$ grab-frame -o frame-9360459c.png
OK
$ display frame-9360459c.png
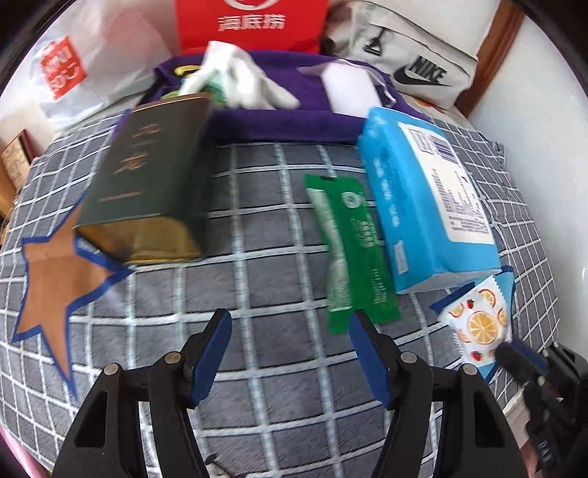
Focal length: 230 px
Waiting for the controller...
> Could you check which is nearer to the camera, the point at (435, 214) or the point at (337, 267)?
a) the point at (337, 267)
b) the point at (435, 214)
b
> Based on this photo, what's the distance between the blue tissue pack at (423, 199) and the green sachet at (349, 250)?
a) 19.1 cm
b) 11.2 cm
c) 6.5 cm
c
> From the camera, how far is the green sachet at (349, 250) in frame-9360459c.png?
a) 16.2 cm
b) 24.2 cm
a
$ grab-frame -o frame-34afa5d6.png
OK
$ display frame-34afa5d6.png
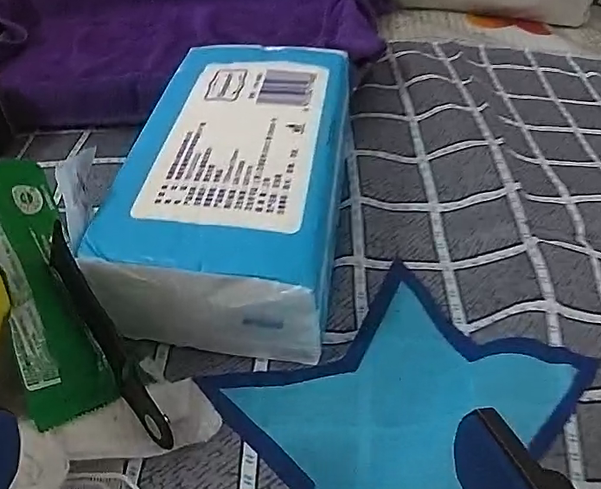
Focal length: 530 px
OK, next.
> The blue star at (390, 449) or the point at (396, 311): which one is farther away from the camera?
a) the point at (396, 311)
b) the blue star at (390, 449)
a
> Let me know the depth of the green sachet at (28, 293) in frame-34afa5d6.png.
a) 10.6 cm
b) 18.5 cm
b
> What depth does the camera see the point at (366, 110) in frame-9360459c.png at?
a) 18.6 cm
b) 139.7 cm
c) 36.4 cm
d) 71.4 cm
a
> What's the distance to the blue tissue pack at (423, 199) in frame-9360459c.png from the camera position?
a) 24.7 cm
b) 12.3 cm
b
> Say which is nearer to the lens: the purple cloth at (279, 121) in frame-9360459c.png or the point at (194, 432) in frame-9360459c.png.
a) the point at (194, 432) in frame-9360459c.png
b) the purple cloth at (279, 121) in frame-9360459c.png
a
